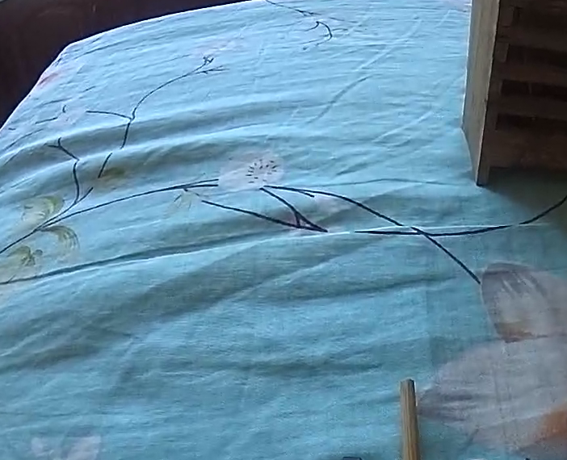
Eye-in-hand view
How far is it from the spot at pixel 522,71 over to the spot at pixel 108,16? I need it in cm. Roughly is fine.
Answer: approx. 137 cm
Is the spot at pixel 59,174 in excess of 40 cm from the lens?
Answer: no
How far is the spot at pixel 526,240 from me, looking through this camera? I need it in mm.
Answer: approx. 191 mm
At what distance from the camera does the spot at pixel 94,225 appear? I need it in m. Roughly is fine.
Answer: approx. 0.23 m
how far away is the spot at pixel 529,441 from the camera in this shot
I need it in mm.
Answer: approx. 125 mm
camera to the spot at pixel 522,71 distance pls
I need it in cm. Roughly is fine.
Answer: approx. 19 cm
